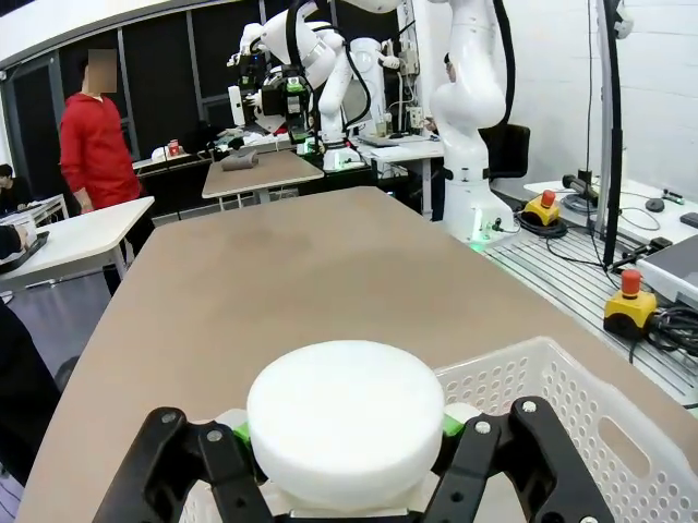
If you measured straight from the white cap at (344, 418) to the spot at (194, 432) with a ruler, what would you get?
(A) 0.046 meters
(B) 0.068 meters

(A)

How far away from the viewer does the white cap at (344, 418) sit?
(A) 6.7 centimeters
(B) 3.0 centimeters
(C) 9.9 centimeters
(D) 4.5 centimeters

(C)

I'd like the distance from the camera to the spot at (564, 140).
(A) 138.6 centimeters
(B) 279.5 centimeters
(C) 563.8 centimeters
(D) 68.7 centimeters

(B)

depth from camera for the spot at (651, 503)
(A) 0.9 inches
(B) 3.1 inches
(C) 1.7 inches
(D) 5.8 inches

(D)

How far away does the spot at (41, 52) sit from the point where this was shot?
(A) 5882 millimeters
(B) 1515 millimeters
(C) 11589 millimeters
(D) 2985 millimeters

(D)

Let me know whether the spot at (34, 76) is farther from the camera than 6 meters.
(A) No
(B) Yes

(A)

